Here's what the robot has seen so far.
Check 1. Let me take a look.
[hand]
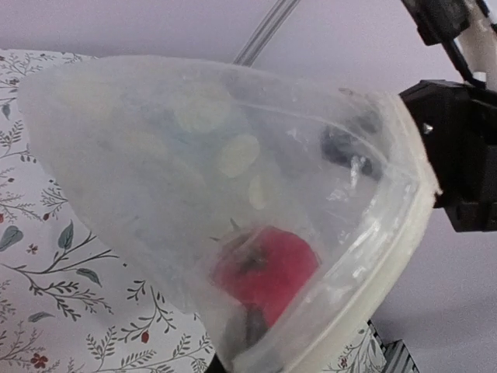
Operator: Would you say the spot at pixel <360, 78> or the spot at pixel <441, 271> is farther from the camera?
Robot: spot at pixel <360, 78>
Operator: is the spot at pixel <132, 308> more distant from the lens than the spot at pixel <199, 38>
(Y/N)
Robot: N
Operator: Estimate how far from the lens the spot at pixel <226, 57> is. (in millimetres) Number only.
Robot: 600
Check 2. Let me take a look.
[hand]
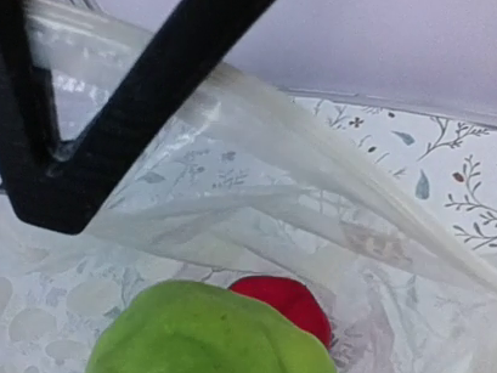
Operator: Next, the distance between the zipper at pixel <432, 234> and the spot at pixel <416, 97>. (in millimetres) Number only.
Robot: 214
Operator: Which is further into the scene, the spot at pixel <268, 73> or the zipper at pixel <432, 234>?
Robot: spot at pixel <268, 73>
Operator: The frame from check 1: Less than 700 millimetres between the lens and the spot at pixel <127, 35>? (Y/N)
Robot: Y
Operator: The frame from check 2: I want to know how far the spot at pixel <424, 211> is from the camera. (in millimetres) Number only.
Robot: 298
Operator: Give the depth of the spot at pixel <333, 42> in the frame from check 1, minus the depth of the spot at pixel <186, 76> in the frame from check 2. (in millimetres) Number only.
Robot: 409
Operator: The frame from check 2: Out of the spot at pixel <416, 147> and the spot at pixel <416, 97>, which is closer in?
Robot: spot at pixel <416, 147>
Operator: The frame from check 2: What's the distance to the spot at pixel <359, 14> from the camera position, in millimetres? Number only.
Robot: 392
